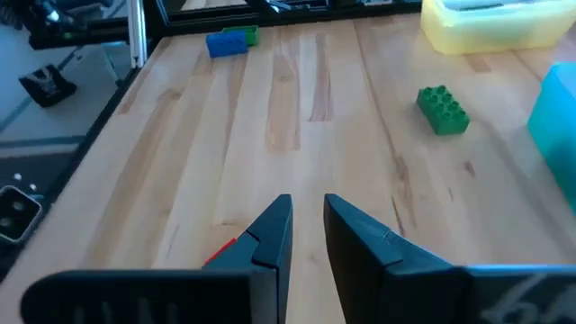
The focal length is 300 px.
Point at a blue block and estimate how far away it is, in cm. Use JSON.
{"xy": [227, 44], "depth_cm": 49.2}
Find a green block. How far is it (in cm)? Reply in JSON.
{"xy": [448, 120], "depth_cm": 31.5}
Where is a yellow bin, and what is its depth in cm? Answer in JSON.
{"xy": [469, 26], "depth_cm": 39.4}
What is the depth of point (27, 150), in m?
1.703
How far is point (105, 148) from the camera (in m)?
0.374
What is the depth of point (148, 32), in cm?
57.1
